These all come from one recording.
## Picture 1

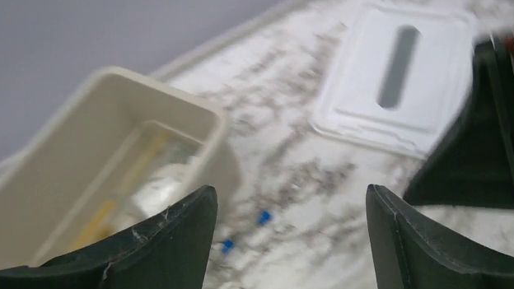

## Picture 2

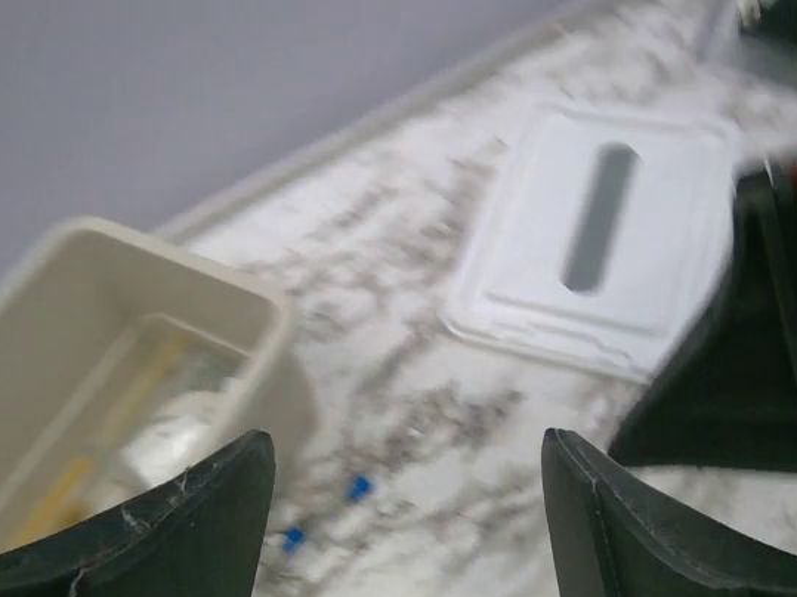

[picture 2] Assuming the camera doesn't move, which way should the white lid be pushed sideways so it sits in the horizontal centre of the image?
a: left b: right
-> a: left
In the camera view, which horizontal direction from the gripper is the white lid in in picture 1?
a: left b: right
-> b: right
